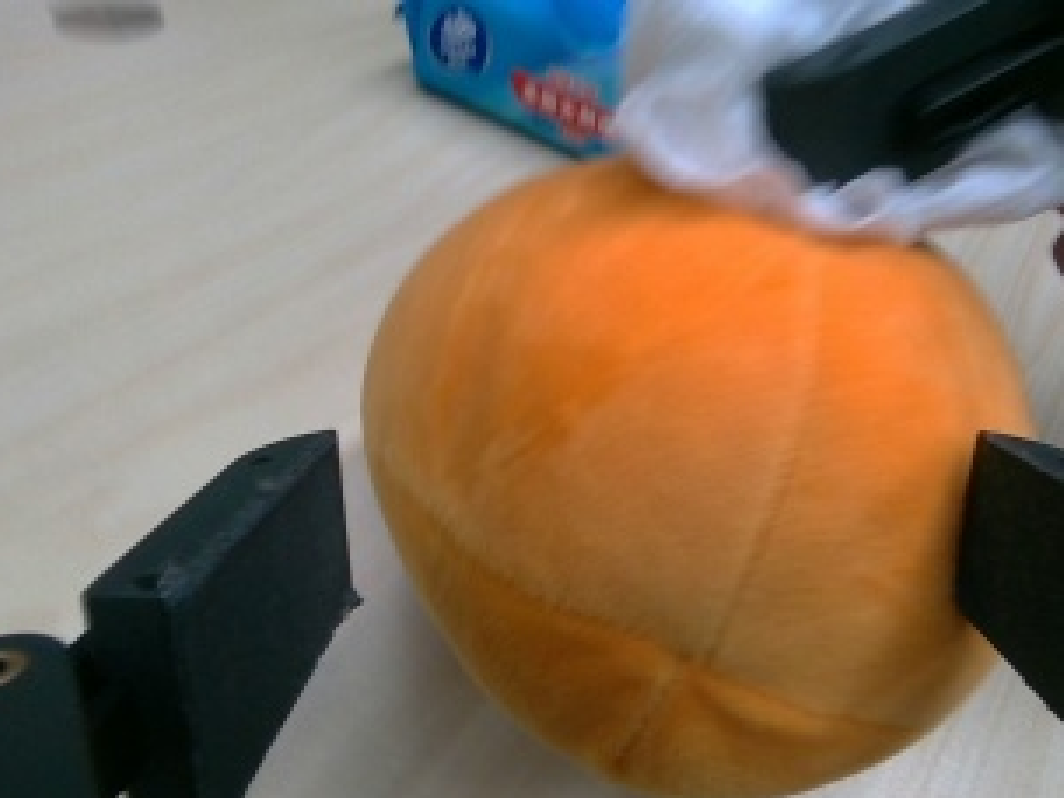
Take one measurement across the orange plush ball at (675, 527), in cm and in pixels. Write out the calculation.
True span ≈ 8.3 cm
Edge pixels: (604, 770), (766, 219)
Span in pixels = √((766 - 604)² + (770 - 219)²) = 574 px
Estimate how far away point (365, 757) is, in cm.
15.7
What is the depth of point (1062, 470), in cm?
7.9
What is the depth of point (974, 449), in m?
0.091
